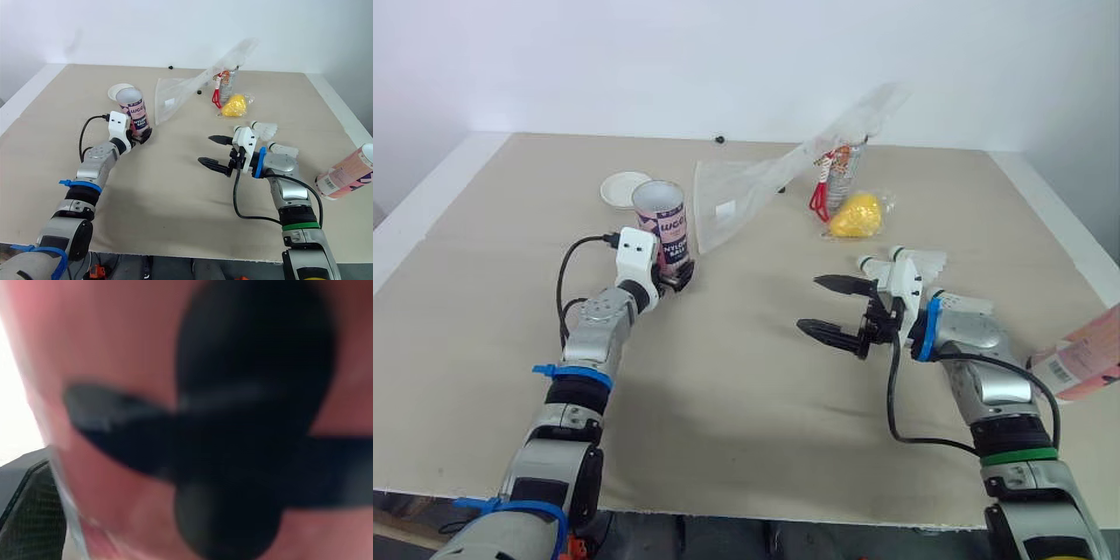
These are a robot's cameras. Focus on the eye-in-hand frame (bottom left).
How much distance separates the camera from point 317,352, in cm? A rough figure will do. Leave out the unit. 4
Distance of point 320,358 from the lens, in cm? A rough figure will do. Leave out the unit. 4
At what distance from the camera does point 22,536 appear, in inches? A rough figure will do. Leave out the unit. 3
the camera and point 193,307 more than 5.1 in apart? No
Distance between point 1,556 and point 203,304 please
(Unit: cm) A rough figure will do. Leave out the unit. 5
